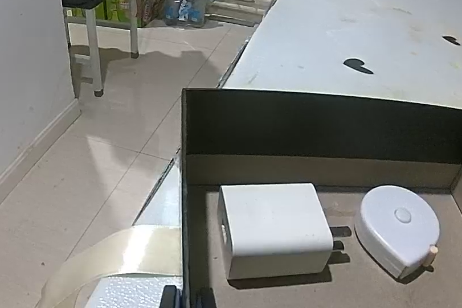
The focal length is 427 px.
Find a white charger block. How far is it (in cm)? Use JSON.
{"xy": [273, 229], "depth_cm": 19.8}
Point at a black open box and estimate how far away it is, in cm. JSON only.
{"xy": [333, 121], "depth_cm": 22.2}
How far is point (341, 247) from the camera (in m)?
0.224
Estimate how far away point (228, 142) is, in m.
0.231
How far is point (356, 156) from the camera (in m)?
0.240
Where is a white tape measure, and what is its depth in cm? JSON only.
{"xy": [399, 229], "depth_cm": 21.5}
